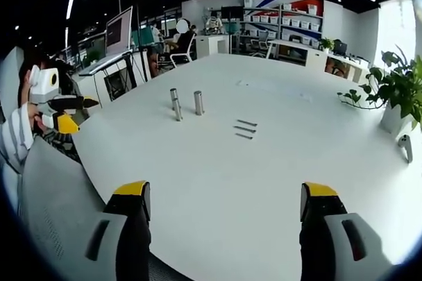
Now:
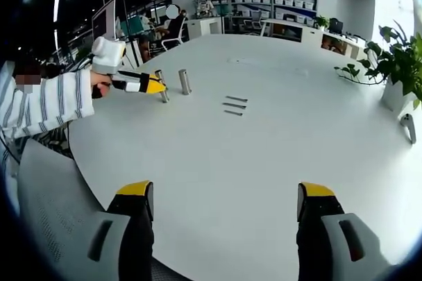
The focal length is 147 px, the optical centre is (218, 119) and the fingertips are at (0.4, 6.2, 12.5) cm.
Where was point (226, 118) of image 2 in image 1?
[237, 141]
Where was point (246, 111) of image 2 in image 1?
[255, 135]
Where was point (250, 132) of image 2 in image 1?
[259, 154]
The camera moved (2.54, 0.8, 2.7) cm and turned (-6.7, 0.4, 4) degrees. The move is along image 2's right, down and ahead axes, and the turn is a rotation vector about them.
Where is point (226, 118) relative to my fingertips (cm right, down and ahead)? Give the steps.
Same point in image 1: (237, 141)
Lens distortion: small
With the camera's turn undone = (237, 141) rotated by (6.7, -0.4, -4) degrees = (237, 122)
Disparity in x = 237 − 226 = 11 px
Pixels from centre = 237 − 218 = 19 px
Depth = (focal length × move right − pixels from centre × move ahead) / disparity = (147 × 2.54 − 19 × 2.7) / 11 = (373.38 − 51.3) / 11 = 322.08 / 11 = 29.3 cm
Right of the camera = (x − centre x) × depth / focal length = (226 − 218) × 29.3 / 147 = 1.6 cm
Down from the camera = (y − centre y) × depth / focal length = (118 − 119) × 29.3 / 147 = -0.2 cm
Offset = (right, down, depth) − fingertips = (1.6, -0.2, 29.3) − (0.4, 6.2, 12.5) = (1.2, -6.4, 16.8) cm
Between the fingers? no
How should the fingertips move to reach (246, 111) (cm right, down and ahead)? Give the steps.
Same point in image 1: (255, 135)
Lens distortion: small
With the camera's turn undone = (255, 135) rotated by (6.7, -0.4, -4) degrees = (254, 115)
Disparity in x = 254 − 246 = 8 px, too small to triangulate
Estimated depth ≈ 30.2 cm
Right of the camera = (x − centre x) × depth / focal length = (246 − 218) × 30.2 / 147 = 5.8 cm
Down from the camera = (y − centre y) × depth / focal length = (111 − 119) × 30.2 / 147 = -1.6 cm
Offset = (right, down, depth) − fingertips = (5.8, -1.6, 30.2) − (0.4, 6.2, 12.5) = (5.4, -7.8, 17.7) cm
Between the fingers? no
